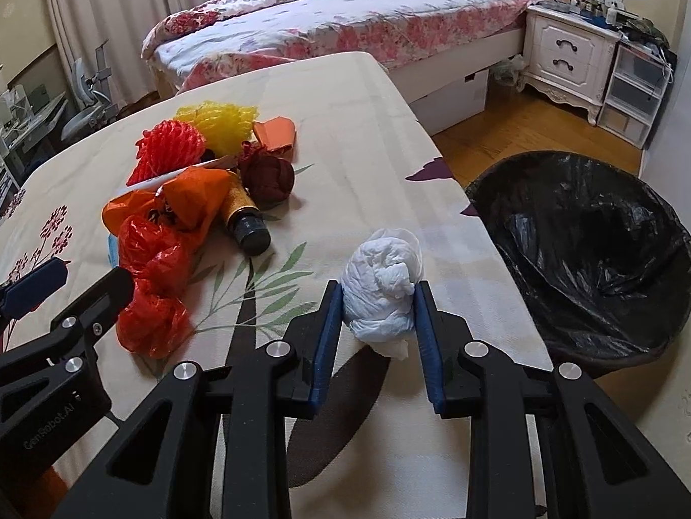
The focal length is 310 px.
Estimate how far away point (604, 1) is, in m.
1.167
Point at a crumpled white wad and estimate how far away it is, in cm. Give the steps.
Pixel: (380, 286)
Edge pixels: (341, 286), (413, 296)
Span in pixels = sqrt((413 - 341)^2 + (296 - 286)^2) = 73 px
Physical span ≈ 2.8 cm
Distance = focal length * physical span / span in pixels = 310 * 2.8 / 73 = 11.9 cm
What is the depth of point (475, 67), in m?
1.274
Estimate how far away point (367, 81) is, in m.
0.333
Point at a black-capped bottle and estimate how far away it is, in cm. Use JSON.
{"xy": [247, 221], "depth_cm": 17.1}
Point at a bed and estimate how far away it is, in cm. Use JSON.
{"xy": [353, 14], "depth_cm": 76.9}
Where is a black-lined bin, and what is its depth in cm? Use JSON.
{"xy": [595, 252], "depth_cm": 32.8}
